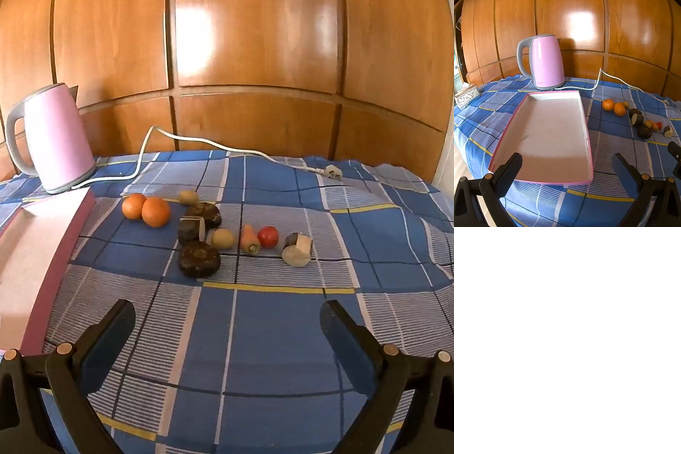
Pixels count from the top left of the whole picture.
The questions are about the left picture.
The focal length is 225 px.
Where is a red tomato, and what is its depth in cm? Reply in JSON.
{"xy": [267, 236], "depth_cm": 26.1}
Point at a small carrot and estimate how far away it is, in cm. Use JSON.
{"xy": [249, 239], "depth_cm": 25.8}
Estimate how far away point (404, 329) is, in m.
0.16
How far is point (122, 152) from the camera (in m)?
0.55
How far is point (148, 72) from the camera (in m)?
0.41
